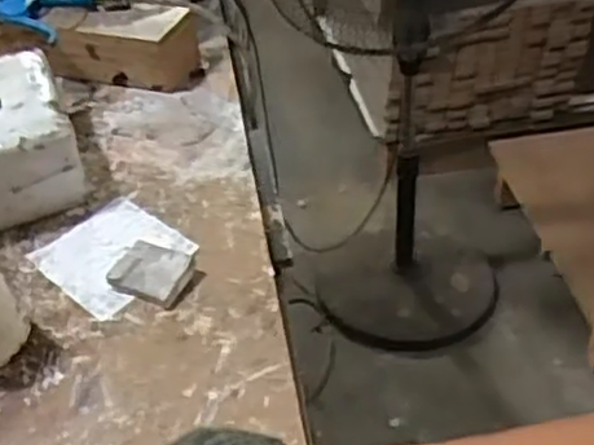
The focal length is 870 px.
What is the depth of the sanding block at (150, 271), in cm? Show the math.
Edge pixels: (117, 259), (189, 285)
Actual size: about 7.0 cm
Size in pixels = sqrt((189 - 117)^2 + (285 - 259)^2) = 77 px
Distance = focal length * actual size / size in pixels = 870 * 7.0 / 77 = 79.1 cm
